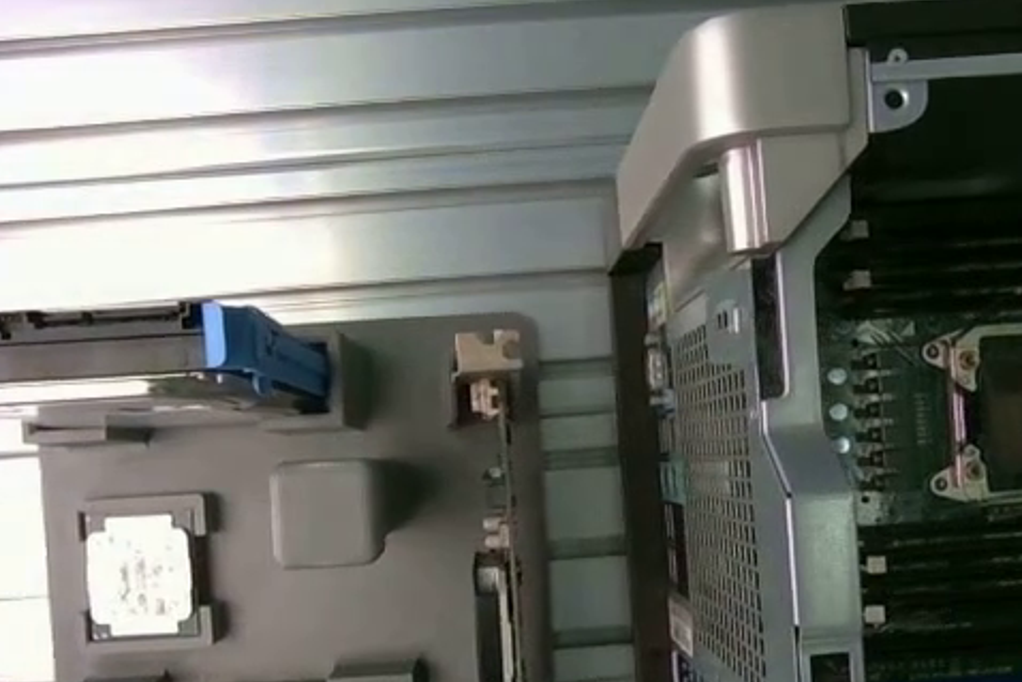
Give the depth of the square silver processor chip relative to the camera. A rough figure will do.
351 mm.
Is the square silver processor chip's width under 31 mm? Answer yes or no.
No.
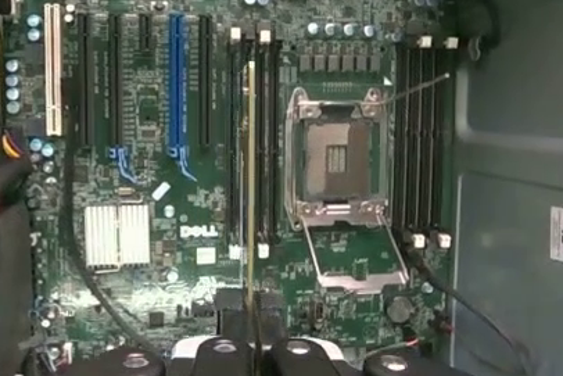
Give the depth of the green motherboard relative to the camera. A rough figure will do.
365 mm.
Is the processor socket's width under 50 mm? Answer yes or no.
No.
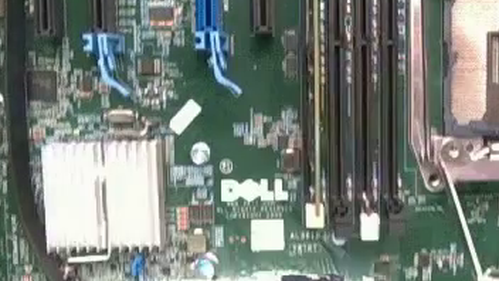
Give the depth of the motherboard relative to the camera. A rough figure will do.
215 mm.
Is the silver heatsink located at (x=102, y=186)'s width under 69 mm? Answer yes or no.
Yes.
